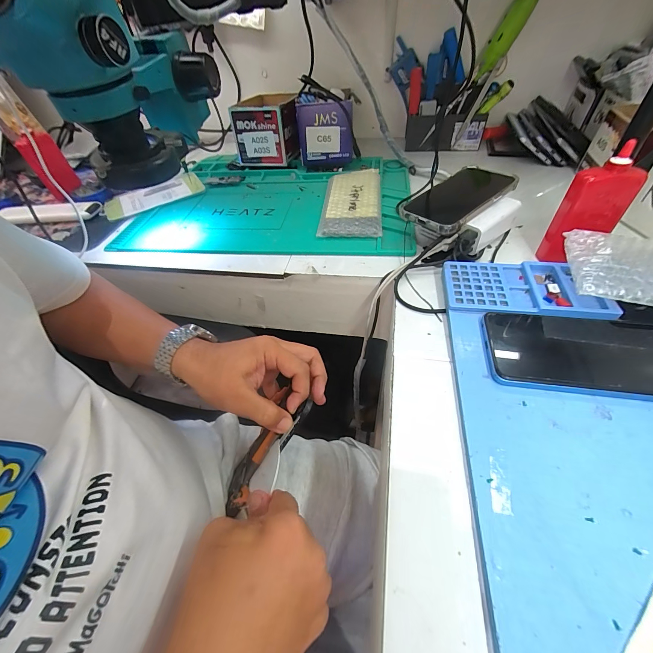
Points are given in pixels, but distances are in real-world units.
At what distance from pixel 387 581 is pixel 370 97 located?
68.0 cm

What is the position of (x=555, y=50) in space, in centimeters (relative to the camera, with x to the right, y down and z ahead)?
(40.6, -49.1, 52.9)

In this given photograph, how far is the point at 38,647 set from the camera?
0.163 meters

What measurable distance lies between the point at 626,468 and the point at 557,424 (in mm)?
44

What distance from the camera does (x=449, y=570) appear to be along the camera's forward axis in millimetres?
186

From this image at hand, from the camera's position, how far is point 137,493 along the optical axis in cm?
23.8

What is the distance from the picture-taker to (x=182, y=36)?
39.0cm

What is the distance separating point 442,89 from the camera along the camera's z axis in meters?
0.535

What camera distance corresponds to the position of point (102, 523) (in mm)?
210

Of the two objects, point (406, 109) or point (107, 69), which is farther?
point (406, 109)

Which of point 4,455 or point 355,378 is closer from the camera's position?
point 4,455

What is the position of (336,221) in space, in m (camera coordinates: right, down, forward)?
(0.014, -0.148, 0.419)

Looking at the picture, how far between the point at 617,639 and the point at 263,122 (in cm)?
68.9

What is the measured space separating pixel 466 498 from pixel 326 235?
333 millimetres

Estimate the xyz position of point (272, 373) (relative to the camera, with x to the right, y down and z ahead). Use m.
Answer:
(-0.065, 0.055, 0.361)

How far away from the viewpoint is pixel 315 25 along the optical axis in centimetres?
48.2

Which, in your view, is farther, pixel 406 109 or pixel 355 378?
pixel 406 109

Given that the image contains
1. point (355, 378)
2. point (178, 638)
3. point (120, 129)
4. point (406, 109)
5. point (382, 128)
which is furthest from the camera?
point (406, 109)

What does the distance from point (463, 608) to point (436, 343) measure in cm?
19.0

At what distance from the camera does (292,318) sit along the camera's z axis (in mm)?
448

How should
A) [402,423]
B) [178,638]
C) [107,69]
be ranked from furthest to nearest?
[107,69]
[402,423]
[178,638]

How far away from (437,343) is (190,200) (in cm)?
49.2

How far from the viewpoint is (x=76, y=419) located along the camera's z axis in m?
0.246
